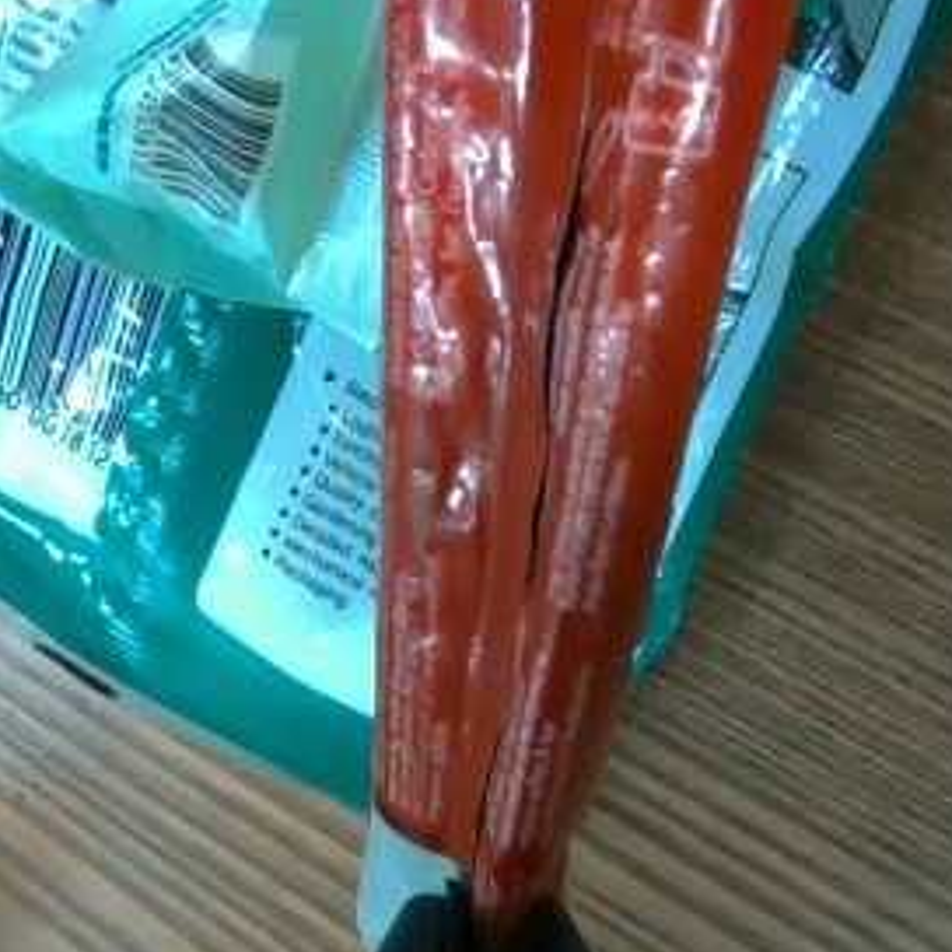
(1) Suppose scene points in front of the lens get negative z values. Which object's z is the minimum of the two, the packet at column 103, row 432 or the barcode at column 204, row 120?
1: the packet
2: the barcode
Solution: 1: the packet
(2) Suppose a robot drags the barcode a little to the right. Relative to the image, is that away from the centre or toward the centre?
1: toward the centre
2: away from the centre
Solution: 1: toward the centre
